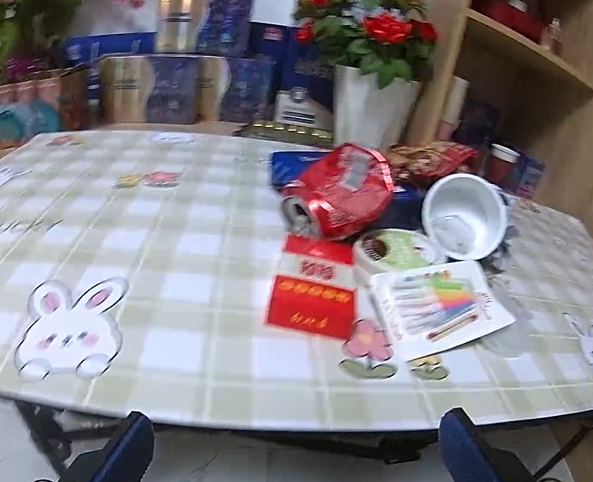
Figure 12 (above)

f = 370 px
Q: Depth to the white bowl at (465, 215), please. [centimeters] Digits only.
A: 37.1
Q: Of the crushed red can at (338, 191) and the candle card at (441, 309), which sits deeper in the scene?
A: crushed red can
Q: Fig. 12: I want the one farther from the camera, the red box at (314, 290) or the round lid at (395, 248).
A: round lid
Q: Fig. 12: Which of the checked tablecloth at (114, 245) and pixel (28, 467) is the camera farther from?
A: pixel (28, 467)
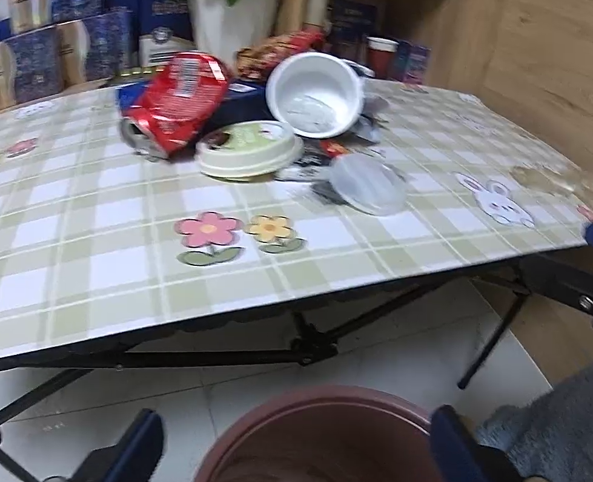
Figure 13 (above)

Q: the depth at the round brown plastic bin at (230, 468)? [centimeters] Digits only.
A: 27.9
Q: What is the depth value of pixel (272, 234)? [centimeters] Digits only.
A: 23.9
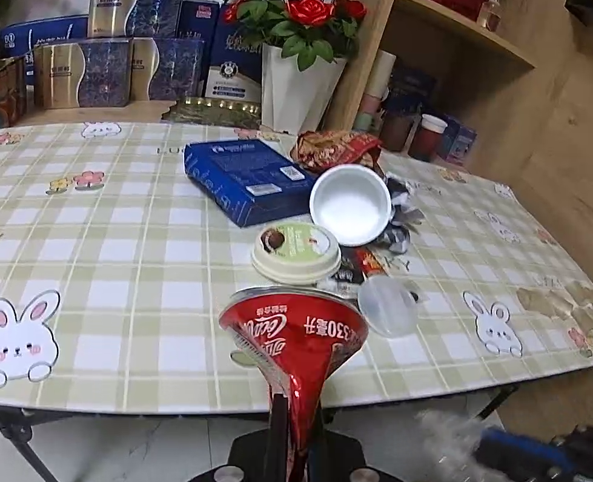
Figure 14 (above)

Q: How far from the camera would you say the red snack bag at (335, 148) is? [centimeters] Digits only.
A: 45.0
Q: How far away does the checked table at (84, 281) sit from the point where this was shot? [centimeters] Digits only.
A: 29.1
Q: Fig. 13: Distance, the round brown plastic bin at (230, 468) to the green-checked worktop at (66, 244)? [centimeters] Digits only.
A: 23.1
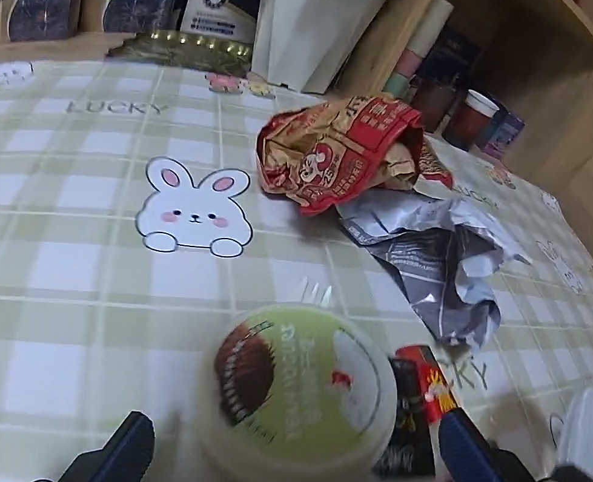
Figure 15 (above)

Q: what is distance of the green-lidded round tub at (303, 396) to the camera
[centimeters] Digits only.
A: 13.4
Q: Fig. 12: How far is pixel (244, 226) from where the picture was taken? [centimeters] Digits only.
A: 35.2
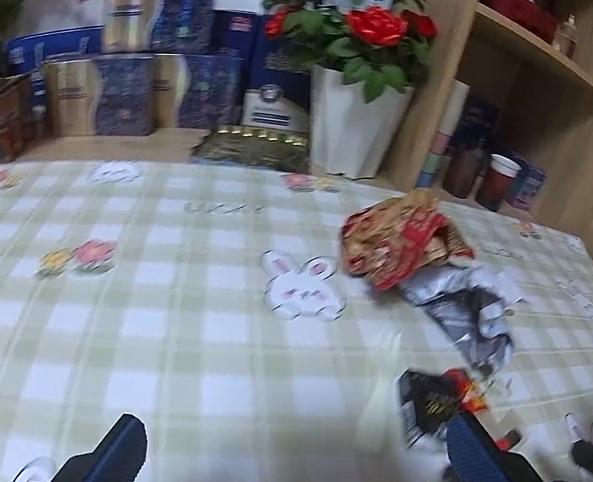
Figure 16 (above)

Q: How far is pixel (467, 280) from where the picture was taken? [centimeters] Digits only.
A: 29.1
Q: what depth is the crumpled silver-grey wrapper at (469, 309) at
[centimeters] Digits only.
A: 31.1
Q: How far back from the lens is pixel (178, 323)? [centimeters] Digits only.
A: 27.8
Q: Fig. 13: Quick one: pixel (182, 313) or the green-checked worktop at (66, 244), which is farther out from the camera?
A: green-checked worktop at (66, 244)
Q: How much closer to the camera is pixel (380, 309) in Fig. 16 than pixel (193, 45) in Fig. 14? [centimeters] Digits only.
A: 42.6
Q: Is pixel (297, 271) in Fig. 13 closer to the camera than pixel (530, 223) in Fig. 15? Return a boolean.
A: true
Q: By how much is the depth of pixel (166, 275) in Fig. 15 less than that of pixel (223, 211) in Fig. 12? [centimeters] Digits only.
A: 19.0
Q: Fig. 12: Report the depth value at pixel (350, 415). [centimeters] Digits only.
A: 18.6
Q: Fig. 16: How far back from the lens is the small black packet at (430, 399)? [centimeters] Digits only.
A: 24.1
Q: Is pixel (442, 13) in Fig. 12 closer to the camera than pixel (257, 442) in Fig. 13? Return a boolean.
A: false
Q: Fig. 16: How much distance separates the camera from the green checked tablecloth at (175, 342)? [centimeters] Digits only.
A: 26.1
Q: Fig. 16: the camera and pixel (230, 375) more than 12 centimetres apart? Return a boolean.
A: true
